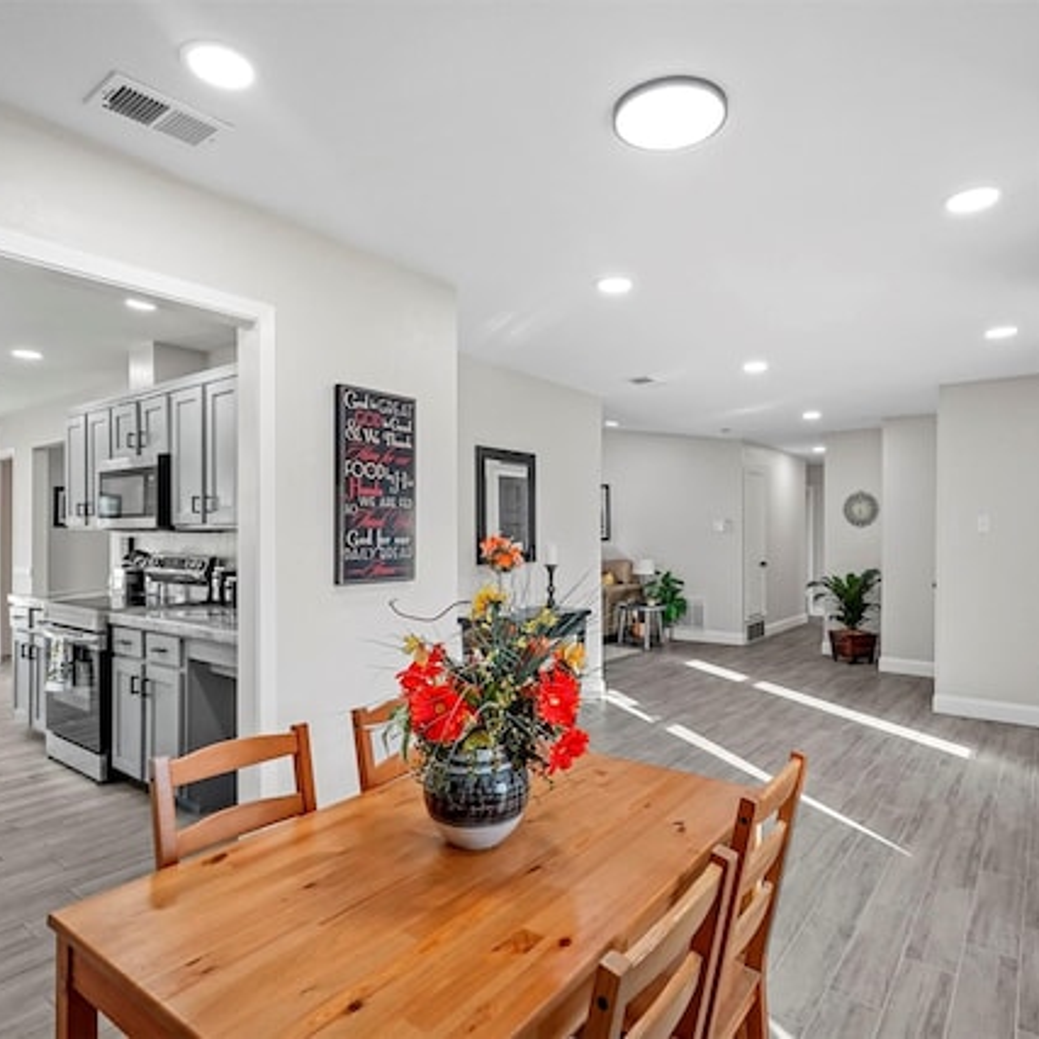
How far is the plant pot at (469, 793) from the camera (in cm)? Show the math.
Opposite edges: (422, 797), (529, 797)
Real size ≈ 21.0 cm
Size in the image = 529 − 422 = 107 px
Focal length ≈ 700 px
Depth = focal length × real size ÷ size in the image = 700 × 21.0 ÷ 107 = 137.4 cm
